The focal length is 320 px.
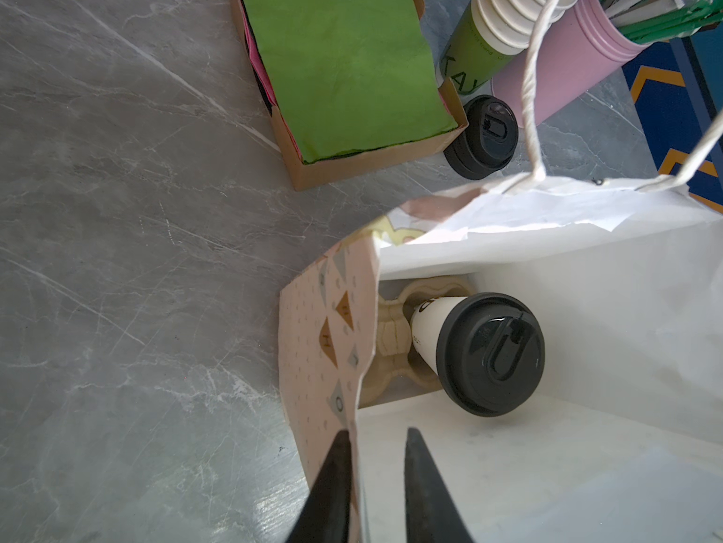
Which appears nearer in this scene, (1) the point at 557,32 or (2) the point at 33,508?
(2) the point at 33,508

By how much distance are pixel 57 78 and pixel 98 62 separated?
1.43 inches

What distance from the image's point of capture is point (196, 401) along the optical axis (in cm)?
29.6

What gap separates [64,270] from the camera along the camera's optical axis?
282mm

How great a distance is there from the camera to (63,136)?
29.6 centimetres

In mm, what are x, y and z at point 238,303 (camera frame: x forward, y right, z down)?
(317, -119, 29)

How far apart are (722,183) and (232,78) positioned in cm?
84.4

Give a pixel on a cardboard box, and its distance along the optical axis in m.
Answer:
[354,164], 0.333 m

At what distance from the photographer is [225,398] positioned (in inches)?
11.90

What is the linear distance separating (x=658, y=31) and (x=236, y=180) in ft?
1.491

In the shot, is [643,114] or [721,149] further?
[643,114]

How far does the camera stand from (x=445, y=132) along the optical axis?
1.184 ft

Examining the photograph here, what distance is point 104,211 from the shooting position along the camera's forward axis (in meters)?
0.297

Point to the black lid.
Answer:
(489, 353)

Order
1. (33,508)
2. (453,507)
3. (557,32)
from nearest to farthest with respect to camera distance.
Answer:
(453,507) < (33,508) < (557,32)

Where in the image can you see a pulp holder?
(391, 331)

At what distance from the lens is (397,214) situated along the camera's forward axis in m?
0.093

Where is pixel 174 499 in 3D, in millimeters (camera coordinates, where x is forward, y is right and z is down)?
(281, -158, 181)

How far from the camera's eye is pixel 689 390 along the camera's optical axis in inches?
7.33

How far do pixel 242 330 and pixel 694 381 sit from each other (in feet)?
1.135
